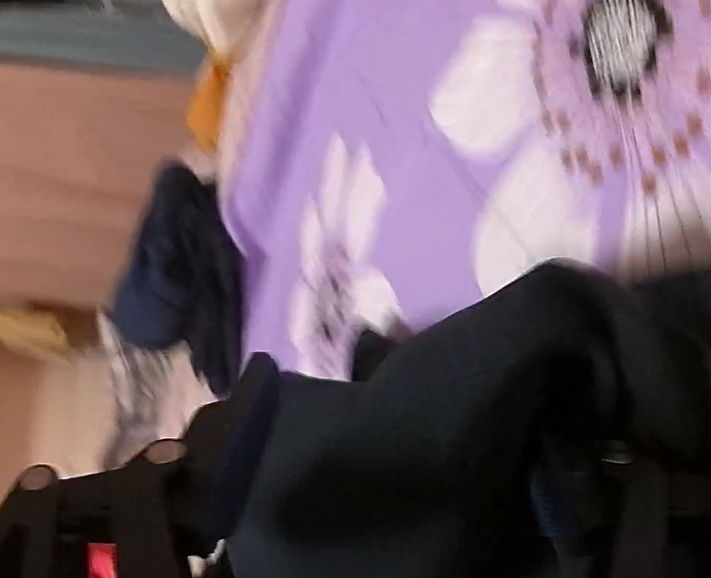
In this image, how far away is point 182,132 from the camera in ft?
4.18

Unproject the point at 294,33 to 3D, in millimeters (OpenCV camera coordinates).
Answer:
(-67, -260, 428)

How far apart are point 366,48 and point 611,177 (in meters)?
0.27

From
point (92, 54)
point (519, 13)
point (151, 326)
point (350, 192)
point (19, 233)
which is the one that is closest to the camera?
point (519, 13)

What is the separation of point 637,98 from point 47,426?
2.00 metres

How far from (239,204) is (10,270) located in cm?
152.6

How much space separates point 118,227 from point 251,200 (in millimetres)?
1162

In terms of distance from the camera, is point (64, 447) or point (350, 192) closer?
point (350, 192)

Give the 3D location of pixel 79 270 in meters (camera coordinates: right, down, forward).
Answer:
(-1.073, -0.044, 1.590)

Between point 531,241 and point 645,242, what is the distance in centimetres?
5.8

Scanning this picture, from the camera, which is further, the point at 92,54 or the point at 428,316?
the point at 92,54

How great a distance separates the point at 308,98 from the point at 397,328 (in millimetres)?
302

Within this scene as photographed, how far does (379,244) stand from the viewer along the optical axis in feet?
1.04

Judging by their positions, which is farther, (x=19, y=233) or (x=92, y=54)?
(x=19, y=233)

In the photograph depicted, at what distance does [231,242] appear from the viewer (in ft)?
2.04

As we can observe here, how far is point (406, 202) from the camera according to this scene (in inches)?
11.12

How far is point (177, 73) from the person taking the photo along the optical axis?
112.1cm

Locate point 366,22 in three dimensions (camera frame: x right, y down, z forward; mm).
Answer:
(6, -224, 350)

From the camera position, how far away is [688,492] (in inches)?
2.64

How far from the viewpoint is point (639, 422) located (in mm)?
93

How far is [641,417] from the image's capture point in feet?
0.30

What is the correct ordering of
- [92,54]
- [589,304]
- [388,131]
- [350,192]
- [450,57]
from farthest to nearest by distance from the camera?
[92,54] → [350,192] → [388,131] → [450,57] → [589,304]

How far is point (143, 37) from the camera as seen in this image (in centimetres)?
100.2
